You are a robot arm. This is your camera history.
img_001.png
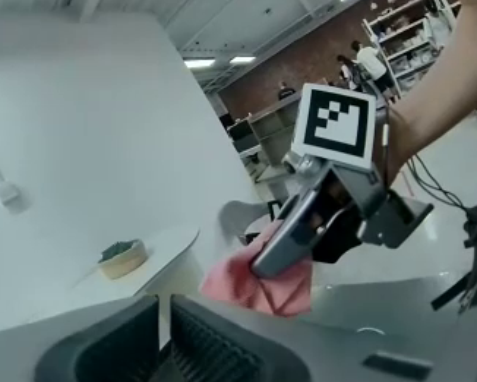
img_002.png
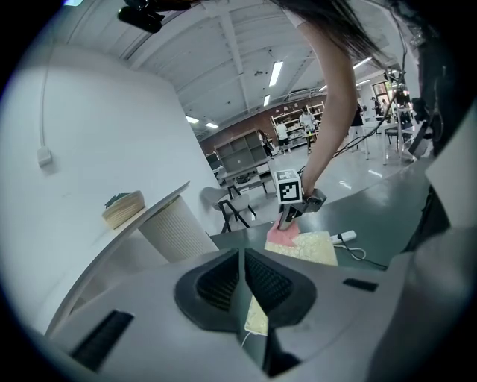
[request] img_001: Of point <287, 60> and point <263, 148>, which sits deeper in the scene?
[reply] As for point <287, 60> and point <263, 148>, the farther away is point <287, 60>.
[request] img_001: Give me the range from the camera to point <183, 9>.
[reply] Point <183, 9> sits 220 centimetres from the camera.
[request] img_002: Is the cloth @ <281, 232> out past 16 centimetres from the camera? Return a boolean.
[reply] True
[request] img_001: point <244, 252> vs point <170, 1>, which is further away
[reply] Ranking point <244, 252> and point <170, 1> by depth, the farther comes out as point <170, 1>.
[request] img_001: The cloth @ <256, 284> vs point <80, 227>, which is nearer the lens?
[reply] Comparing how far the cloth @ <256, 284> and point <80, 227> are from the camera, the nearer is the cloth @ <256, 284>.
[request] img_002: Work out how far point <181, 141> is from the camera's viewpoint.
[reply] The camera is separated from point <181, 141> by 143 centimetres.
